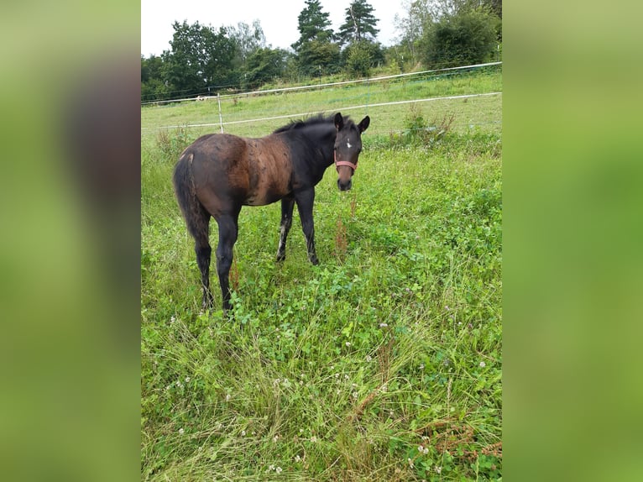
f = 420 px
[request] Need depth of the dark bay horse from the camera.
[reply] 2.53 meters.
